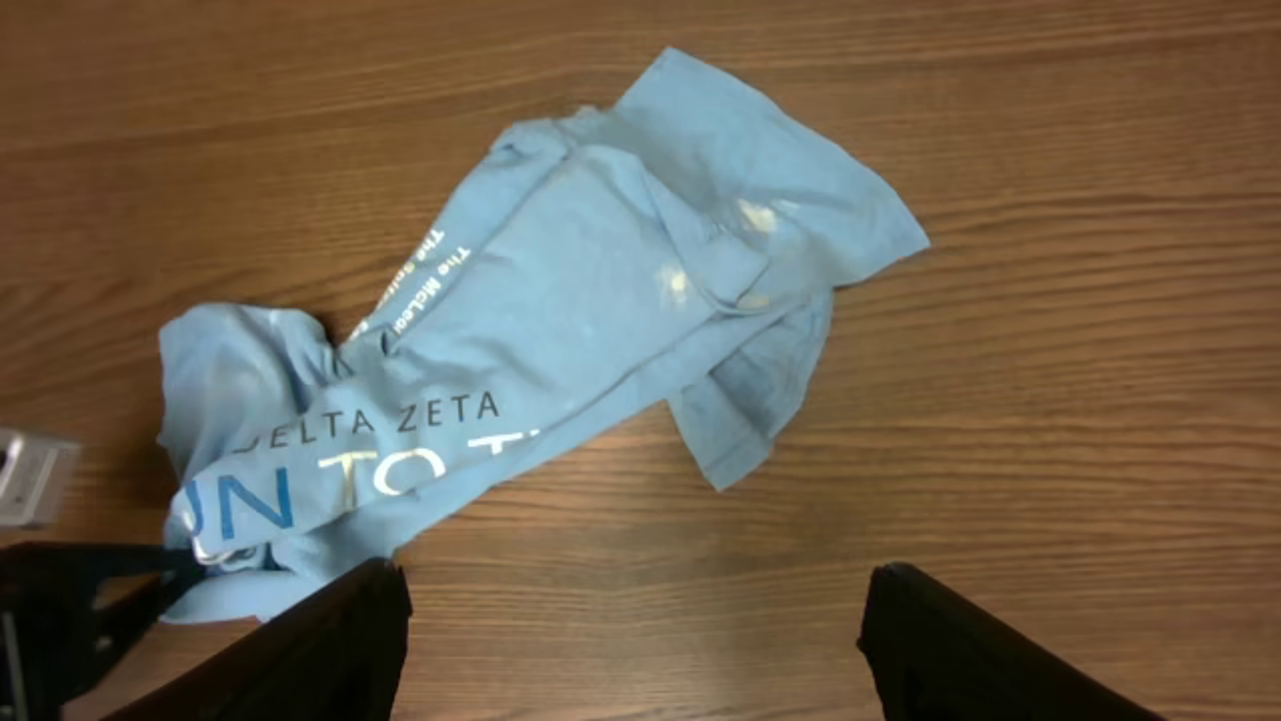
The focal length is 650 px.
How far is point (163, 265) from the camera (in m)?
0.418
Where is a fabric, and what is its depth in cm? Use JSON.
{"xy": [651, 233], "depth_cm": 34.6}
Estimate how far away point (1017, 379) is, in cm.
36.5
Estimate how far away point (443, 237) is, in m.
0.393
